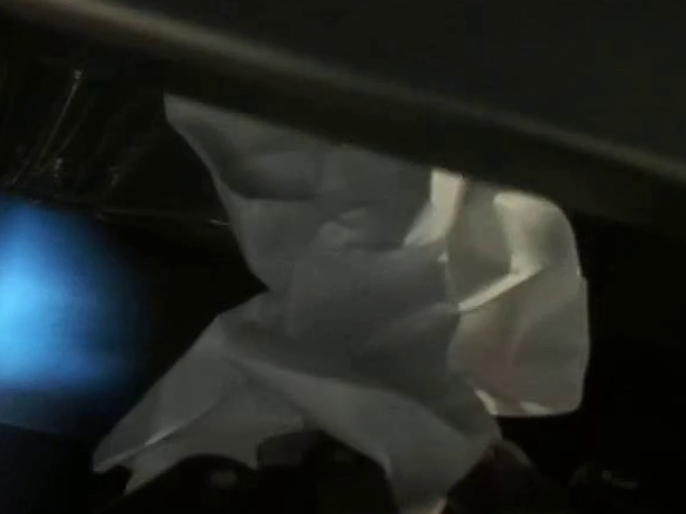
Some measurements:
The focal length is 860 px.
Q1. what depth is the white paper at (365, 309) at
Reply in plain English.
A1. About 137 mm from the camera.

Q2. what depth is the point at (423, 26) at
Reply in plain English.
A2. About 74 mm from the camera.

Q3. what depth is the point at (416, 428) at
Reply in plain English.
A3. About 136 mm from the camera.

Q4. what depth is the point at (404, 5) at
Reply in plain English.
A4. About 74 mm from the camera.

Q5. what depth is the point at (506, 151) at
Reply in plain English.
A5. About 77 mm from the camera.

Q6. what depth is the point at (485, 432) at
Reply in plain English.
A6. About 130 mm from the camera.

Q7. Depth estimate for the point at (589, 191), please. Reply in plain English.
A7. Roughly 81 mm.

